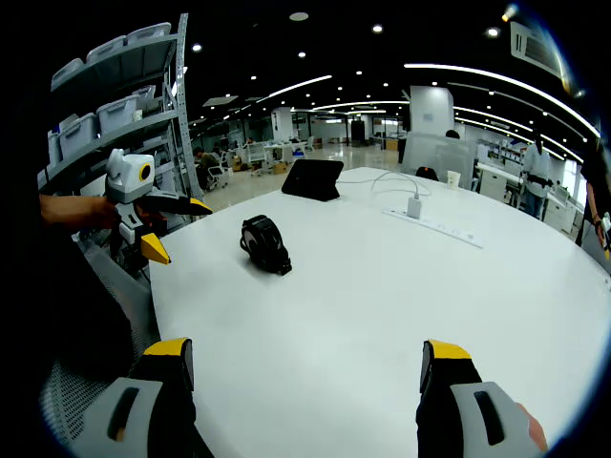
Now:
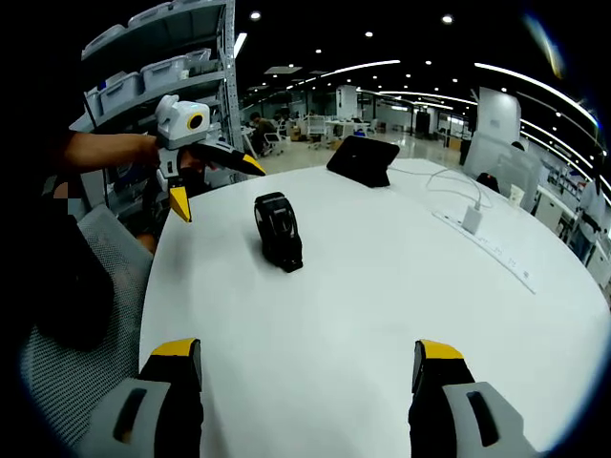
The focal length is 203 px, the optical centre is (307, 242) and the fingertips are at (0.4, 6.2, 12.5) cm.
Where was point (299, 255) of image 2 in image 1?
[287, 260]
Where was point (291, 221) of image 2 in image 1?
[277, 235]
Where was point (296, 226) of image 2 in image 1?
[281, 238]
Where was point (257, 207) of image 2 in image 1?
[246, 229]
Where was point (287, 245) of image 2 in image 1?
[277, 255]
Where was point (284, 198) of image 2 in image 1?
[267, 219]
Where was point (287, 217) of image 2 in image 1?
[275, 231]
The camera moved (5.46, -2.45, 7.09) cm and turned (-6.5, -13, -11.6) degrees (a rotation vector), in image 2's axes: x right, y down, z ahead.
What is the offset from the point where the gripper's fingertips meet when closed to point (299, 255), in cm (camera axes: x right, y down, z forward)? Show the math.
Match in image 1: (287, 260)
Lens distortion: small
With the camera's turn undone = (287, 260) rotated by (6.5, 13, 11.6) degrees = (332, 237)
Disparity in x = 332 − 299 = 33 px
Pixels from centre = 332 − 307 = 25 px
Depth = (focal length × move right − pixels from centre × move ahead) / disparity = (203 × 5.46 − 25 × 7.09) / 33 = (1108.38 − 177.25) / 33 = 931.13 / 33 = 28.2 cm
Right of the camera = (x − centre x) × depth / focal length = (299 − 307) × 28.2 / 203 = -1.1 cm
Down from the camera = (y − centre y) × depth / focal length = (255 − 242) × 28.2 / 203 = 1.8 cm
From the fingertips = (right, down, depth) − fingertips = (-1.1, 1.8, 28.2) − (0.4, 6.2, 12.5) = (-1.5, -4.4, 15.7) cm
Would closing now pinch that exact spot? no
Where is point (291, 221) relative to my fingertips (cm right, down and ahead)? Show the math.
Match in image 1: (277, 235)
Lens distortion: small
With the camera's turn undone = (277, 235) rotated by (6.5, 13, 11.6) degrees = (327, 211)
Disparity in x = 327 − 291 = 36 px
Pixels from centre = 327 − 307 = 20 px
Depth = (focal length × move right − pixels from centre × move ahead) / disparity = (203 × 5.46 − 20 × 7.09) / 36 = (1108.38 − 141.8) / 36 = 966.58 / 36 = 26.8 cm
Right of the camera = (x − centre x) × depth / focal length = (291 − 307) × 26.8 / 203 = -2.1 cm
Down from the camera = (y − centre y) × depth / focal length = (221 − 242) × 26.8 / 203 = -2.8 cm
From the fingertips = (right, down, depth) − fingertips = (-2.1, -2.8, 26.8) − (0.4, 6.2, 12.5) = (-2.5, -9.0, 14.3) cm
Would closing now pinch that exact spot? no
